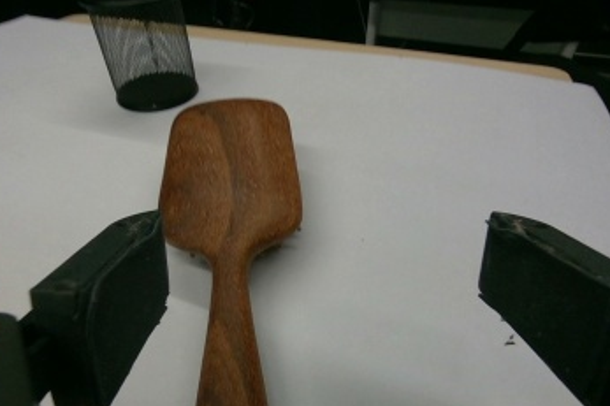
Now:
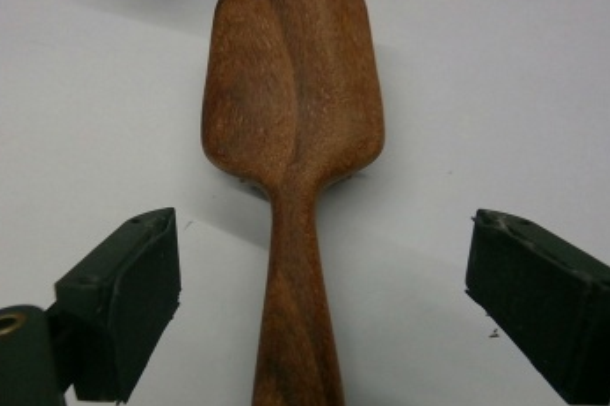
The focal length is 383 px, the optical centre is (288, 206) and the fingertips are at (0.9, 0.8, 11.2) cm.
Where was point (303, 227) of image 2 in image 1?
[236, 285]
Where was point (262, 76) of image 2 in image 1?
[206, 173]
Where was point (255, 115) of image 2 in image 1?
[199, 202]
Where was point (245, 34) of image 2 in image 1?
[193, 143]
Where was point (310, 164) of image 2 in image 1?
[241, 236]
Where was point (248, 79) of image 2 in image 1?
[195, 176]
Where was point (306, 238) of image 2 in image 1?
[238, 293]
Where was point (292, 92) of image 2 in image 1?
[228, 183]
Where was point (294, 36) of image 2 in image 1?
[231, 143]
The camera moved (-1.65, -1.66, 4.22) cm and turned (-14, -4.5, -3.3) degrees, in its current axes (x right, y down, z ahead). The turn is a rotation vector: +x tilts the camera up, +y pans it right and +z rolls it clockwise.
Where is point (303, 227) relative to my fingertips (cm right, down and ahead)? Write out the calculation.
Match in image 1: (236, 285)
Lens distortion: small
With the camera's turn undone = (236, 285) rotated by (14, 4.5, 3.3) degrees = (266, 188)
Disparity in y = 188 - 227 = -39 px
Pixels from centre = 188 - 206 = -18 px
Depth = (focal length · move down - pixels from centre · move ahead) / disparity = (383 · (-1.66) - (-18) · 4.22) / (-39) = (-635.78 - (-75.96)) / (-39) = -559.82 / (-39) = 14.4 cm
Right of the camera = (x - centre x) · depth / focal length = (303 - 288) · 14.4 / 383 = 0.6 cm
Down from the camera = (y - centre y) · depth / focal length = (227 - 206) · 14.4 / 383 = 0.8 cm
From the fingertips = (right, down, depth) - fingertips = (0.6, 0.8, 14.4) - (0.9, 0.8, 11.2) = (-0.3, 0.0, 3.2) cm
Is that point where the fingertips would close? no
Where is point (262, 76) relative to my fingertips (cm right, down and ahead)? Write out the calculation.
Match in image 1: (206, 173)
Lens distortion: small
With the camera's turn undone = (206, 173) rotated by (14, 4.5, 3.3) degrees = (238, 72)
Disparity in x = 238 - 262 = -24 px
Pixels from centre = 238 - 288 = -50 px
Depth = (focal length · move right - pixels from centre · move ahead) / disparity = (383 · (-1.65) - (-50) · 4.22) / (-24) = (-631.95 - (-211)) / (-24) = -420.95 / (-24) = 17.5 cm
Right of the camera = (x - centre x) · depth / focal length = (262 - 288) · 17.5 / 383 = -1.2 cm
Down from the camera = (y - centre y) · depth / focal length = (76 - 206) · 17.5 / 383 = -5.9 cm
From the fingertips = (right, down, depth) - fingertips = (-1.2, -5.9, 17.5) - (0.9, 0.8, 11.2) = (-2.1, -6.7, 6.3) cm
Is that point where the fingertips would close? no
